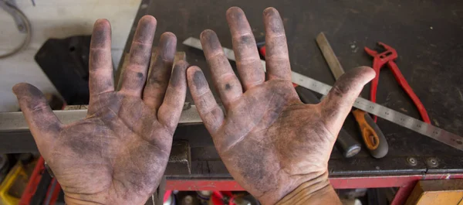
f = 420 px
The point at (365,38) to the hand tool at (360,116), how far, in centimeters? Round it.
23 cm
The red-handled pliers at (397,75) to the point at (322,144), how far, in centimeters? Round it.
31 cm
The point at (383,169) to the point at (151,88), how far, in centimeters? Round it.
38 cm
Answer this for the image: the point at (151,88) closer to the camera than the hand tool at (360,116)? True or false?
true
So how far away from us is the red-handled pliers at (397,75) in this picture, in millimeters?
783 mm
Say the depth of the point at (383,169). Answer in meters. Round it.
0.66 m
